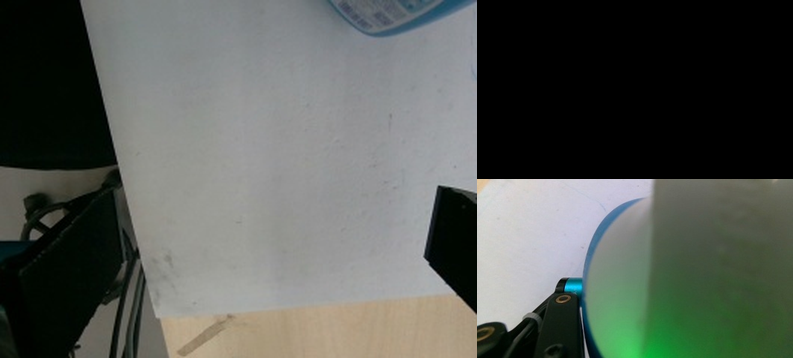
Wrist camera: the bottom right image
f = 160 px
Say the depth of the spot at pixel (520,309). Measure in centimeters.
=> Somewhere near 23.0 cm.
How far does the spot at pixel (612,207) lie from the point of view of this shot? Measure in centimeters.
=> Looks like 25.9 cm.
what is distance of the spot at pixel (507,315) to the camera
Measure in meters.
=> 0.228 m or so.
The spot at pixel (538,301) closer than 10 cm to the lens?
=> nope
